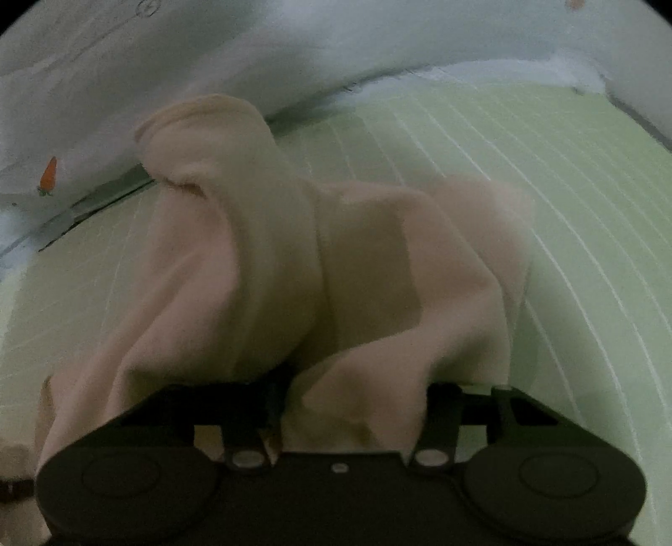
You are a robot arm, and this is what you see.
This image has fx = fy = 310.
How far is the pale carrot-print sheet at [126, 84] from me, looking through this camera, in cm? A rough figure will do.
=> 24 cm
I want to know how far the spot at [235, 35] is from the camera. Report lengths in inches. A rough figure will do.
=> 9 in
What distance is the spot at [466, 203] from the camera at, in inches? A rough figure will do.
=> 6 in
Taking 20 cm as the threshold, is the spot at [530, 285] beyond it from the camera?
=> no
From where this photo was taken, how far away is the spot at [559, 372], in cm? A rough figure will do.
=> 11 cm
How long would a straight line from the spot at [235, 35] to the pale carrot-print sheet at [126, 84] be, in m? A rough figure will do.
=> 0.14 m
